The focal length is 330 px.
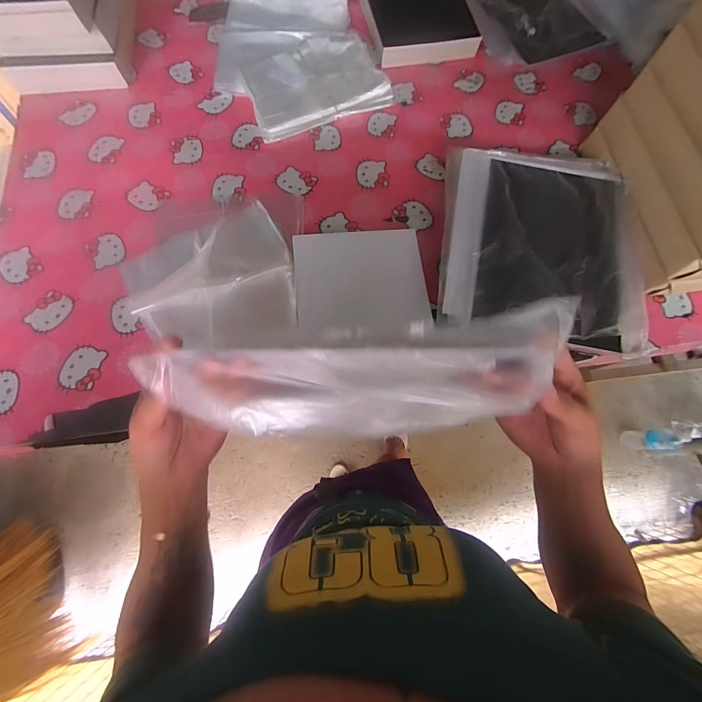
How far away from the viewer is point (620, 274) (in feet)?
1.999

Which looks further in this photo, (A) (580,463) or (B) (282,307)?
(B) (282,307)

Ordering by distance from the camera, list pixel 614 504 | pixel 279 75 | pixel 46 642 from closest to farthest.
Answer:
pixel 279 75 < pixel 46 642 < pixel 614 504

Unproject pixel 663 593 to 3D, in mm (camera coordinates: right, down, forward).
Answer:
(950, 735, 1015)

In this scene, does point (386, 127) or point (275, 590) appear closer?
point (275, 590)

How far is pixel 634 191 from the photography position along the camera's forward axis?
68.4 centimetres

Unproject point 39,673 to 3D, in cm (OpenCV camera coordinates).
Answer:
(-94.0, 97.4, 100.9)

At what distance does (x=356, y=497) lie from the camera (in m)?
0.492

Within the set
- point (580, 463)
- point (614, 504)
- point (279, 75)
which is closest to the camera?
point (580, 463)

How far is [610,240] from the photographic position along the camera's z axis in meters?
0.640

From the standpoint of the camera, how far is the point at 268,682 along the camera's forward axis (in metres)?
0.237

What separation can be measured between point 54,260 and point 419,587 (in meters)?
0.877

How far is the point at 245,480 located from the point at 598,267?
4.554ft

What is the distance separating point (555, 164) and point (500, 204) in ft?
0.597

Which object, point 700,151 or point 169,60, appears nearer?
point 700,151

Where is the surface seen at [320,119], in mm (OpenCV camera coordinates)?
(-73, -559, 809)

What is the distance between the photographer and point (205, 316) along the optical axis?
0.634 meters

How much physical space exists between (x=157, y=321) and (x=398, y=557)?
0.572 m

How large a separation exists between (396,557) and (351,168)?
2.551 feet

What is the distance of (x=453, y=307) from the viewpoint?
0.612 metres

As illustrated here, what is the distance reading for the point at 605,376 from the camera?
150.0 cm

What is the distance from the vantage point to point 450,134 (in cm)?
81.9

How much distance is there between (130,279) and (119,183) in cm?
26.1
